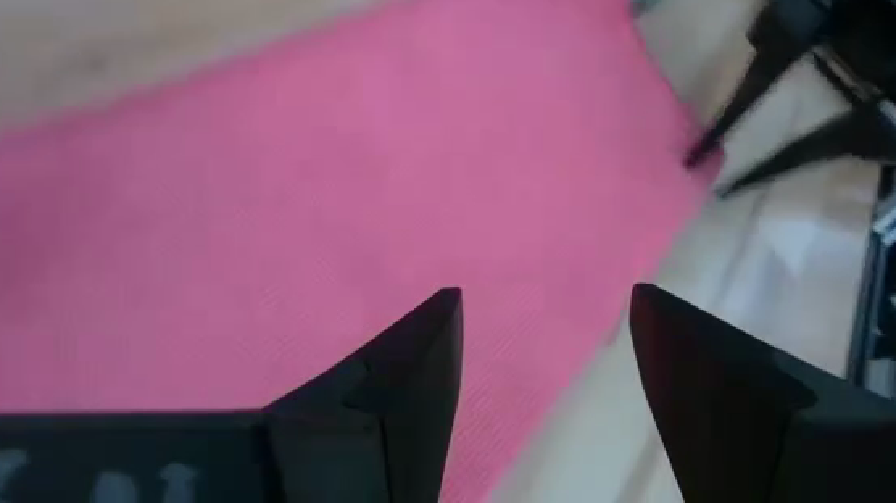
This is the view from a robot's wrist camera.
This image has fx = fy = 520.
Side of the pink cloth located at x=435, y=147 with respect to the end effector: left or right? left
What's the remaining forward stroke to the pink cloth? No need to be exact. 10 centimeters
